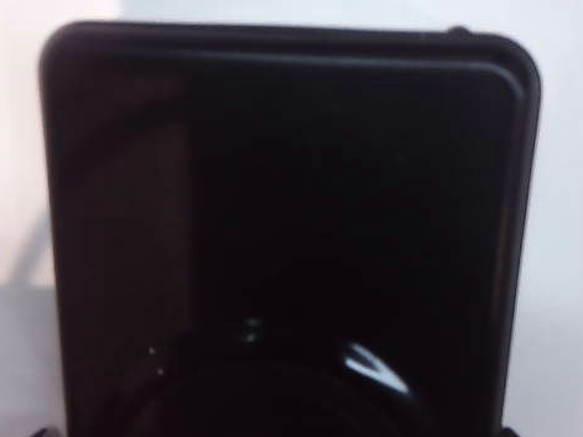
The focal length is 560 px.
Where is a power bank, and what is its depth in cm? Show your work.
Location: (285, 243)
Edges: (56, 268), (518, 267)
Span in the image = sqrt((518 - 56)**2 + (268 - 267)**2) = 462 px
Real span ~ 7.0 cm
Distance = focal length * real span / span in the image = 560 * 7.0 / 462 = 8.5 cm
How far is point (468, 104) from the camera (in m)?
0.078
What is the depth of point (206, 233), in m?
0.083
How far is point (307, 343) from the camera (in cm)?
8.4
